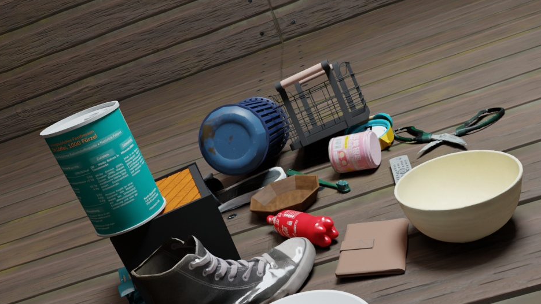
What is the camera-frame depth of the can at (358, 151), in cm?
94.2
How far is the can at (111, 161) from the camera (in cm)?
67.9
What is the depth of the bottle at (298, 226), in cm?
79.1
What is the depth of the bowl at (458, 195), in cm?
65.9
